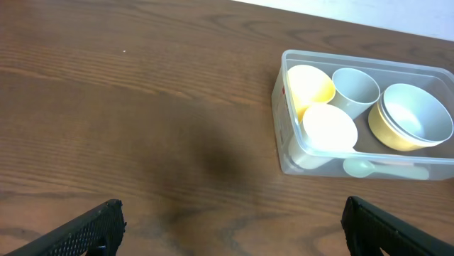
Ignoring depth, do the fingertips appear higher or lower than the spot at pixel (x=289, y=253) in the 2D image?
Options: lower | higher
higher

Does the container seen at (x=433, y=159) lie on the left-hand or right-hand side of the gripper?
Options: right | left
right

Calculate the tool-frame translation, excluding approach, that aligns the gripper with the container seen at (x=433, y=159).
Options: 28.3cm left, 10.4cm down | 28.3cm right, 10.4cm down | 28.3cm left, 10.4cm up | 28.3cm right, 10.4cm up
28.3cm right, 10.4cm down

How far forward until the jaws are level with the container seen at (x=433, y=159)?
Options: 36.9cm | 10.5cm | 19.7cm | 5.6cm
19.7cm

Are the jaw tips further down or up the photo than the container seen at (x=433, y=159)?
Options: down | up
down

